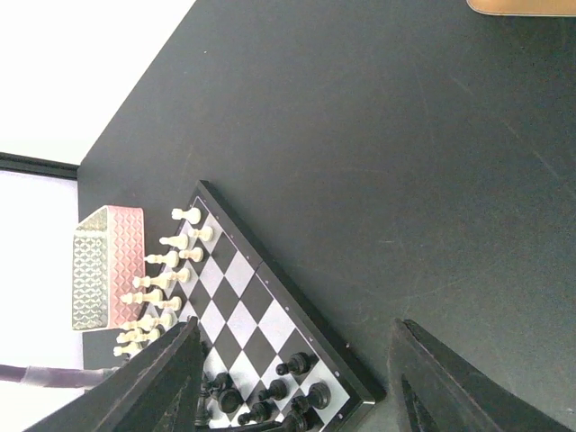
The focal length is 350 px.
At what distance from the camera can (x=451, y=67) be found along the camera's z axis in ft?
0.738

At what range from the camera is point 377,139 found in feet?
0.848

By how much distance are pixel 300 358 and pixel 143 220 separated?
351 millimetres

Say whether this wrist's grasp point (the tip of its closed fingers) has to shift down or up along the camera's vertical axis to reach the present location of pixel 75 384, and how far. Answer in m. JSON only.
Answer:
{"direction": "down", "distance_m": 0.054}

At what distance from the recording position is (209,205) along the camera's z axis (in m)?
0.376

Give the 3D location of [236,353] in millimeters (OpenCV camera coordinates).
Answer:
(-44, 125, 323)

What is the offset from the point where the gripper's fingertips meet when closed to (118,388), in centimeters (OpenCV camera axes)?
(-3.1, -0.4, -3.7)

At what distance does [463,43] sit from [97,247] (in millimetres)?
625

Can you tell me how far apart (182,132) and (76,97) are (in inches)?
12.40

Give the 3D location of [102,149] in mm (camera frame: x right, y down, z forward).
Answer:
(-359, -132, 689)

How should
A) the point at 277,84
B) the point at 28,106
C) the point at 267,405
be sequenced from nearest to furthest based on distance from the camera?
the point at 267,405 < the point at 277,84 < the point at 28,106

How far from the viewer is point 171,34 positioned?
20.38 inches

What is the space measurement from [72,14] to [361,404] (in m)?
0.593

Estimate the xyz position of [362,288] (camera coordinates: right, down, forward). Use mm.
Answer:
(57, 52, 257)

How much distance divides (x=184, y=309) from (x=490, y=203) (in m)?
0.318

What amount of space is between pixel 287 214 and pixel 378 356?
0.137 metres

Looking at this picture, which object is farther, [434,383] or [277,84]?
[277,84]

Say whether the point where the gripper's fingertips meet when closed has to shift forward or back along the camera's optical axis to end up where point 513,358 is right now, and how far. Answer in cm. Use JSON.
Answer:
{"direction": "forward", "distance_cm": 9.2}

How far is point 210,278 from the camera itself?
362 mm

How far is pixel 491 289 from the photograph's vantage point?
0.198m

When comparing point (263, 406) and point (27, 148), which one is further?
point (27, 148)

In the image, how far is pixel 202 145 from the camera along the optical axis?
42.4 cm

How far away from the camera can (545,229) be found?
0.183m

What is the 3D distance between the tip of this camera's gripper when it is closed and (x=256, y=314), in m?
0.222

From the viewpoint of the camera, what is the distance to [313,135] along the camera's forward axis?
0.302 m

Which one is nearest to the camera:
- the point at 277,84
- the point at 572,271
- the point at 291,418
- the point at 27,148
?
the point at 572,271

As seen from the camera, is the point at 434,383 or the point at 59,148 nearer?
the point at 434,383
